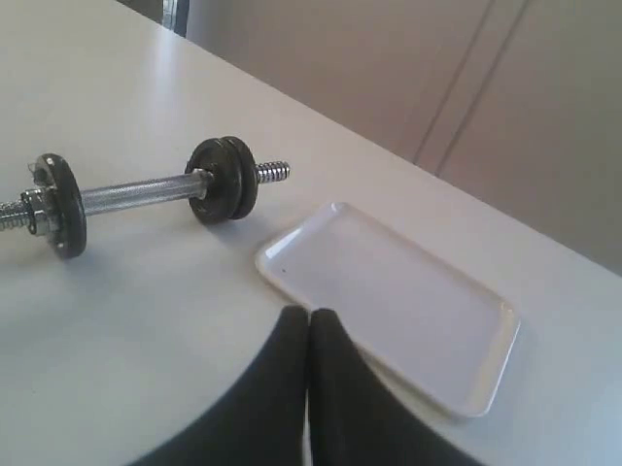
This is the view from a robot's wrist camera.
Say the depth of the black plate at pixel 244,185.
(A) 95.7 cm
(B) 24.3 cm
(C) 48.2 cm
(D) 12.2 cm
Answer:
(C) 48.2 cm
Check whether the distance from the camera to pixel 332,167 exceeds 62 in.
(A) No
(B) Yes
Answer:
(A) No
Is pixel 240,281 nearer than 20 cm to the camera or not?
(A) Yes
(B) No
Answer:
(B) No
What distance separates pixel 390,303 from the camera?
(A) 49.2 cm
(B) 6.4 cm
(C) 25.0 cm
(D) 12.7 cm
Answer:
(A) 49.2 cm
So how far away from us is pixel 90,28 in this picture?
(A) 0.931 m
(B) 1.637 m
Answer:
(A) 0.931 m
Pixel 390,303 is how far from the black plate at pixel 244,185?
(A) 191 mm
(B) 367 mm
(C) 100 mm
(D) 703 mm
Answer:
(A) 191 mm
